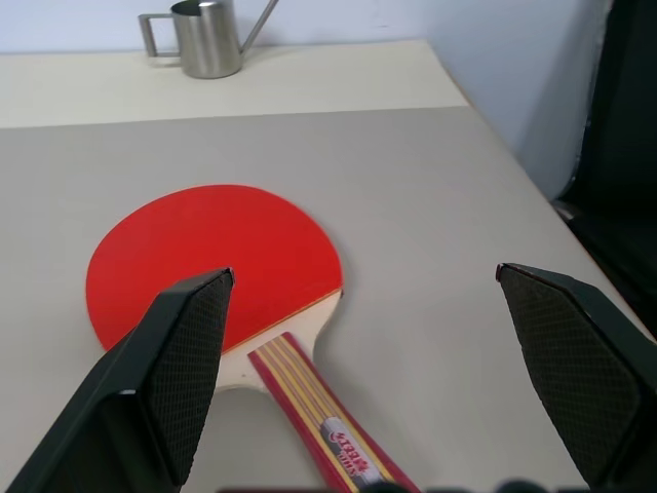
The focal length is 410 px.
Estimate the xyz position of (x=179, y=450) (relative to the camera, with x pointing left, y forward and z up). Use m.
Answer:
(0.025, 0.069, -0.036)

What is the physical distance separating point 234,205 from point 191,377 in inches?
10.58

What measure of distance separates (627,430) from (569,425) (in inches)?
0.58

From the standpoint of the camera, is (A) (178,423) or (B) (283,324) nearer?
(A) (178,423)

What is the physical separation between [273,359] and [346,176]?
8.44 inches

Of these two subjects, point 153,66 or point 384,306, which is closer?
point 384,306

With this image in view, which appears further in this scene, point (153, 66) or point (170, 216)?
point (153, 66)

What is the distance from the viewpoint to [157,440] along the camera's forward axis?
0.209 ft

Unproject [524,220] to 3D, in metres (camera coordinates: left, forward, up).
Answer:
(-0.175, 0.345, 0.023)

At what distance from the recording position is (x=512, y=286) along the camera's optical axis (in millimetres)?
99

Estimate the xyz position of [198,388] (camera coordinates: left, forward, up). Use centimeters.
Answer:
(2.4, 7.9, -2.8)

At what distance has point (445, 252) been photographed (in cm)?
31.4

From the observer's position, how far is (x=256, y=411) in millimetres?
223

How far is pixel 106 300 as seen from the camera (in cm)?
26.5

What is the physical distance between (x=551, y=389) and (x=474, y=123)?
441mm

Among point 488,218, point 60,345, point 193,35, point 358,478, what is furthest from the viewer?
point 193,35

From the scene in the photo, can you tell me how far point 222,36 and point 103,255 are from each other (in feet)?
1.181

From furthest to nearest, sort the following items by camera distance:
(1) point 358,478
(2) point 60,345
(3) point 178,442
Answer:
(2) point 60,345, (1) point 358,478, (3) point 178,442

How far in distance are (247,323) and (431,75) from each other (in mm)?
474

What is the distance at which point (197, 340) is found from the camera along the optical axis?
8.0 centimetres

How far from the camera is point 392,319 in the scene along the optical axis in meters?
0.269

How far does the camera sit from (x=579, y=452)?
0.072 meters

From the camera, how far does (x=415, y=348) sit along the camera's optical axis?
0.254 meters
